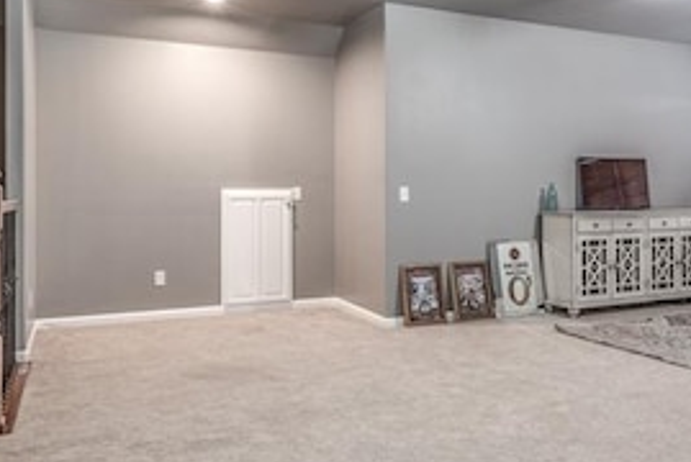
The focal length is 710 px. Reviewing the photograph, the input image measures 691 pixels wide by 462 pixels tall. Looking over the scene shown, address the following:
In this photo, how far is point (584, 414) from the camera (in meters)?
3.36

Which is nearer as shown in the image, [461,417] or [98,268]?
[461,417]

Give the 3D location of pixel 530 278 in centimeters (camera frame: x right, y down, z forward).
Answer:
(162, 40, 600)

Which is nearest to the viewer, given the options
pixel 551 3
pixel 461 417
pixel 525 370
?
pixel 461 417

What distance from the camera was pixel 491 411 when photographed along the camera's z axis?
345 centimetres

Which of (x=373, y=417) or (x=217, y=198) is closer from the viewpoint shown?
(x=373, y=417)

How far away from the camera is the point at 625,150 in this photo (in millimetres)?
6545

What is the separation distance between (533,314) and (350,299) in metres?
1.57

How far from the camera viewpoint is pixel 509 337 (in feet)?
16.7

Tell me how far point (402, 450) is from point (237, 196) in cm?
360

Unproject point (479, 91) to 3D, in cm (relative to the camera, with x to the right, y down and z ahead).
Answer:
(116, -120, 589)

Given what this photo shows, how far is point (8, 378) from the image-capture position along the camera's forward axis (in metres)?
4.25

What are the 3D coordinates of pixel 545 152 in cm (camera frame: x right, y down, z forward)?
(182, -71, 618)

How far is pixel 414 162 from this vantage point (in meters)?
5.64

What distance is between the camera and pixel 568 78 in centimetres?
626

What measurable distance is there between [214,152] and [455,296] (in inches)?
93.5

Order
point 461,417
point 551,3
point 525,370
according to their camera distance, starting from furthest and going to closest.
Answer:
point 551,3
point 525,370
point 461,417

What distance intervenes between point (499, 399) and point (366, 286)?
237 centimetres

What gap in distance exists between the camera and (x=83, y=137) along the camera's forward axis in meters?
5.73

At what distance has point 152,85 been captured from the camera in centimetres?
591

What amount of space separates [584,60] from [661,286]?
85.7 inches

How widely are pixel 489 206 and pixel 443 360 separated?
75.7 inches

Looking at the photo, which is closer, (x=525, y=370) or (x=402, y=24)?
(x=525, y=370)
